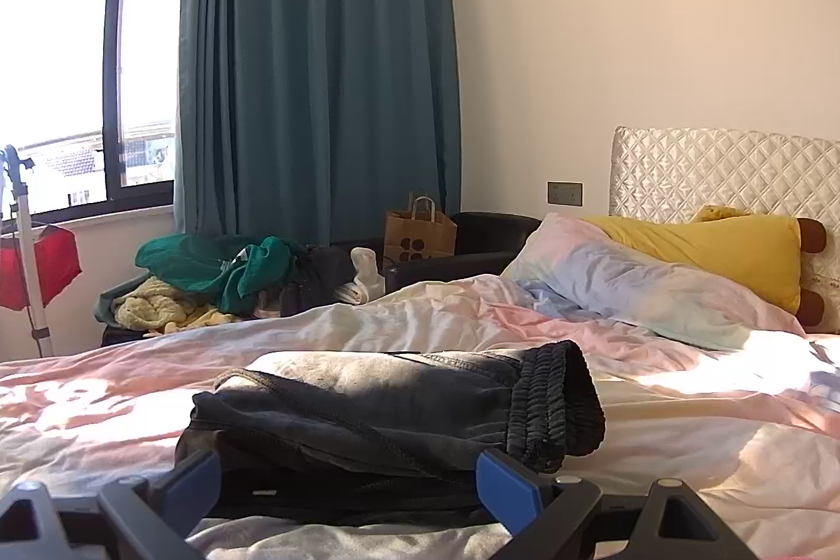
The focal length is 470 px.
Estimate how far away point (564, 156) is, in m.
1.49
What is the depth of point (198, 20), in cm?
142.7
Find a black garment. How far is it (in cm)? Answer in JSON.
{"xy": [349, 439], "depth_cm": 35.9}
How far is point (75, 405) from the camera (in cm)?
55.2
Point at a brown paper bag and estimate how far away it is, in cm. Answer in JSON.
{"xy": [416, 232], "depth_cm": 180.1}
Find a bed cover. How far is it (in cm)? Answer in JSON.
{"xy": [741, 419], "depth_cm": 38.9}
